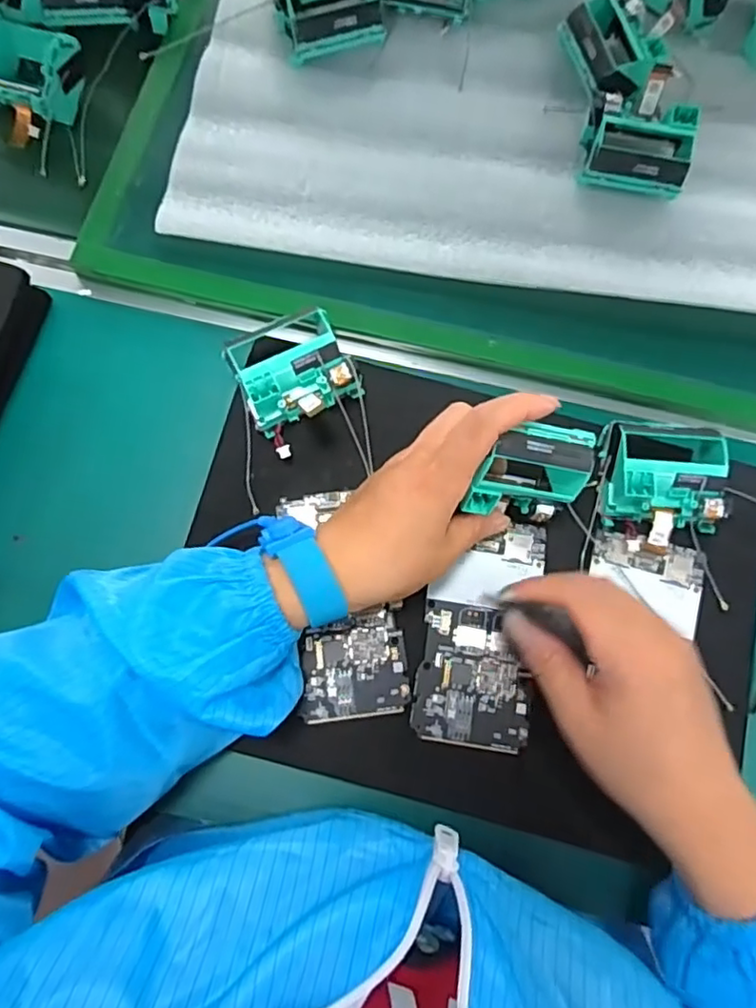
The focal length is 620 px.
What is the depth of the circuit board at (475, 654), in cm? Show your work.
Endpoints: (516, 525), (494, 752)
True size ≈ 13.2 cm
Apparent size = sqrt((516 - 494)^2 + (752 - 525)^2) = 228 px
Depth = focal length * true size / apparent size = 620 * 13.2 / 228 = 35.9 cm
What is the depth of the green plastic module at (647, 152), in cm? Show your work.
Endpoints: (582, 143), (695, 143)
True size ≈ 7.6 cm
Apparent size = 695 - 582 = 113 px
Depth = focal length * true size / apparent size = 620 * 7.6 / 113 = 41.7 cm
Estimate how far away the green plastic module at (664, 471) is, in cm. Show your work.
Endpoints: (604, 478), (727, 478)
True size ≈ 7.4 cm
Apparent size = 727 - 604 = 123 px
Depth = focal length * true size / apparent size = 620 * 7.4 / 123 = 37.3 cm
